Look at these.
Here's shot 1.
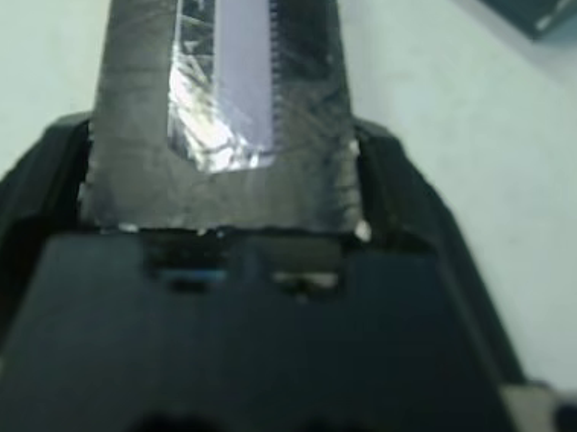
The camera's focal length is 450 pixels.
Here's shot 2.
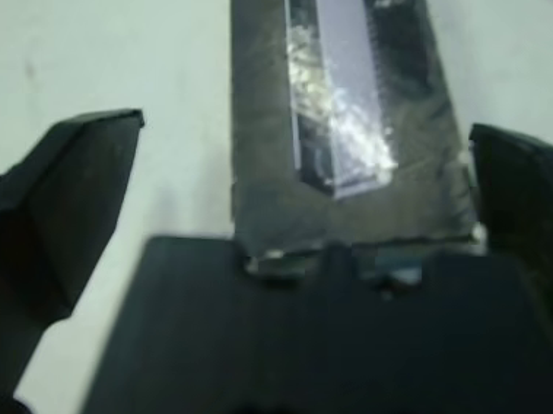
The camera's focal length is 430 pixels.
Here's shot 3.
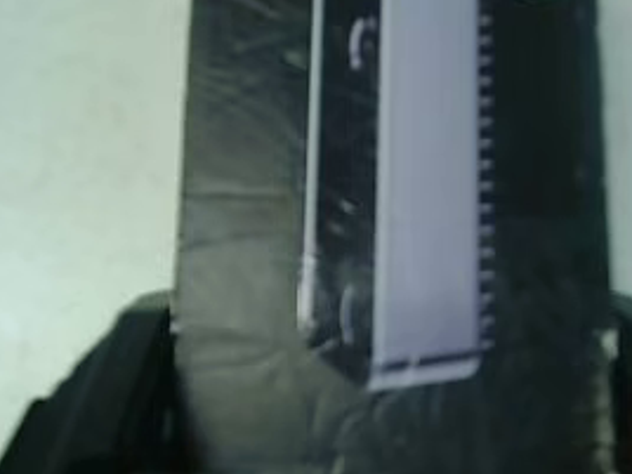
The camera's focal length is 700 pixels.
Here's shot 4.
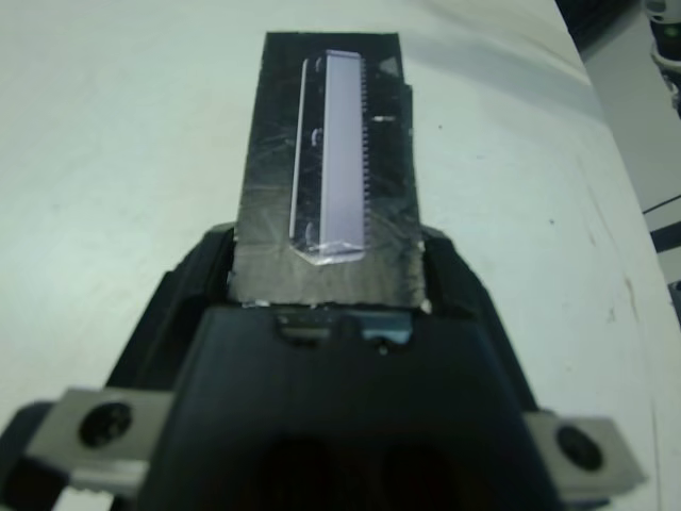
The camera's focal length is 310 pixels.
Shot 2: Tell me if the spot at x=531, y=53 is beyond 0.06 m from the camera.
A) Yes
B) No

A) Yes

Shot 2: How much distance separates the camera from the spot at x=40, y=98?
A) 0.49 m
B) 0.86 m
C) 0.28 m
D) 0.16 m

D) 0.16 m

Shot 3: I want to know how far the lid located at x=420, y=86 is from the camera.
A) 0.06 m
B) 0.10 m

B) 0.10 m

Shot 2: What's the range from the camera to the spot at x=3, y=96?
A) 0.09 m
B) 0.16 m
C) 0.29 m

B) 0.16 m

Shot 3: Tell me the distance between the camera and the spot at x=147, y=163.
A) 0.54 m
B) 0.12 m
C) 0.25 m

B) 0.12 m

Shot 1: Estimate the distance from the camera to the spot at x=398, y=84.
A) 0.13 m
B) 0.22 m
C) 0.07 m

A) 0.13 m

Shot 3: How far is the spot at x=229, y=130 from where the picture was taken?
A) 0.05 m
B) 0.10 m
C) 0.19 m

B) 0.10 m

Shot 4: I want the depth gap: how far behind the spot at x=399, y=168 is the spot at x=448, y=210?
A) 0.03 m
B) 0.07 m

B) 0.07 m

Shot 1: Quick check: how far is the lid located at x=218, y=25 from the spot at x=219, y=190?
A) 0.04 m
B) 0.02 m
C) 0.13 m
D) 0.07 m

A) 0.04 m

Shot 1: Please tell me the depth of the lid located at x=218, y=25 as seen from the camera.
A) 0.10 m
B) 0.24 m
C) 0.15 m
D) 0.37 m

A) 0.10 m

